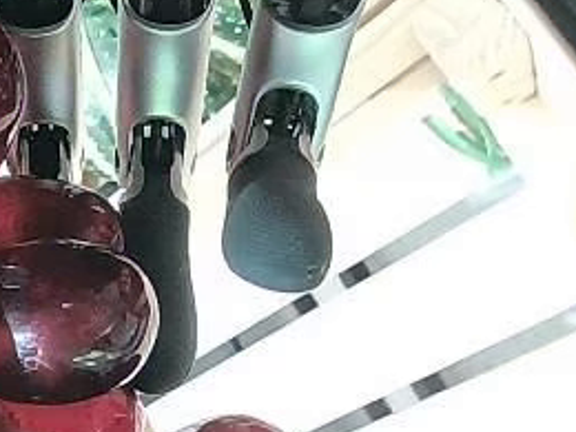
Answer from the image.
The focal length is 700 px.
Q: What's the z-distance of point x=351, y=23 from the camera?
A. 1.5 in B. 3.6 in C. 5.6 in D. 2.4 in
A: C
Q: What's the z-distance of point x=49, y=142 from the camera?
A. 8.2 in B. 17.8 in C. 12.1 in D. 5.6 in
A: D
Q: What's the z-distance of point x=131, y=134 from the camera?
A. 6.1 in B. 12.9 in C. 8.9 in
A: A
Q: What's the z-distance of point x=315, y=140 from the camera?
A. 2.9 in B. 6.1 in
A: B
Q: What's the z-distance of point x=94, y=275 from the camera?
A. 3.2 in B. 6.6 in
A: A
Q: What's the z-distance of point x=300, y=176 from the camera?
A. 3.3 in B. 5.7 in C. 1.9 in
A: B
